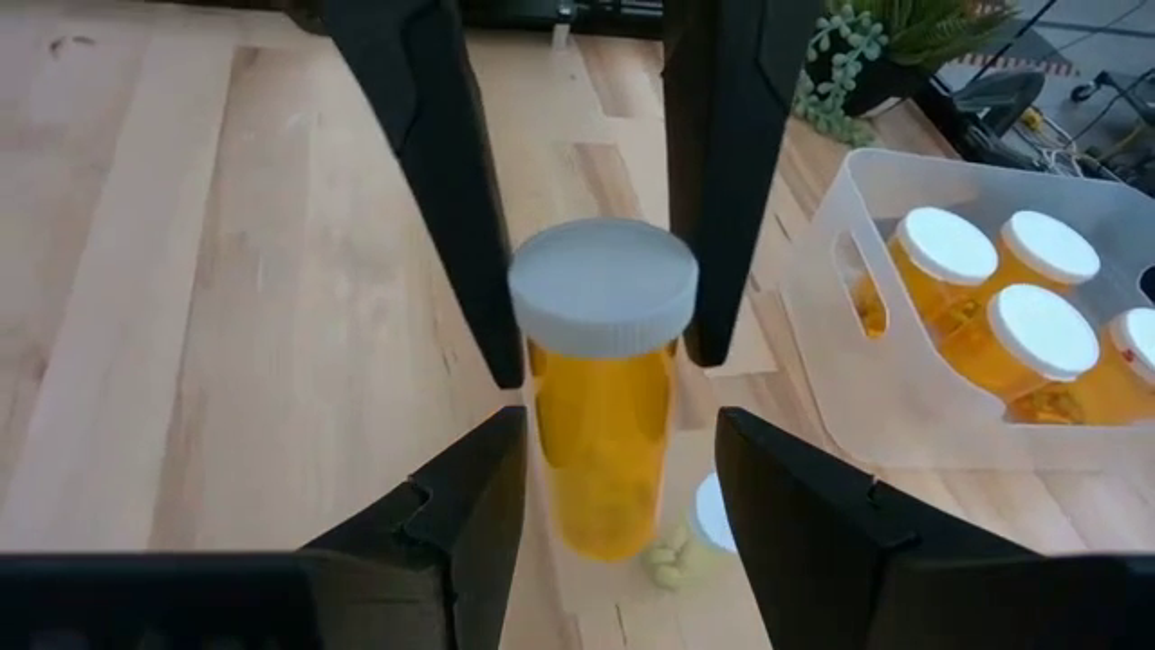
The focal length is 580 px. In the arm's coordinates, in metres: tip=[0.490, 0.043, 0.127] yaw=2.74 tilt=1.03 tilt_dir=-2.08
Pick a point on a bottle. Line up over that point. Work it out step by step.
Bottle: pixel (601, 407)
Spot straight below the gripper: (631, 424)
Offset right in the picture ≈ -0.011 m
Offset up in the picture ≈ -0.011 m (measured parallel to the ground, though from here the point appears above the landing spot)
Picture right, in the arm's axes = (cos(yaw), sin(yaw)) = (cos(2.74), sin(2.74)) = (-0.920, 0.391)
Picture up, in the arm's axes = (-sin(yaw), cos(yaw)) = (-0.391, -0.920)
Move = offset right × picture right + offset up × picture up = -0.011 × (-0.920, 0.391) + (-0.011) × (-0.391, -0.920) = (0.014, 0.006) m
New position = tip + move = (0.490, 0.043) + (0.014, 0.006) = (0.504, 0.049) m
Distance to move = √(0.014² + 0.006²) = 0.015 m
Lined up already (within 0.02 m)? 0.015 < 0.02, so yes
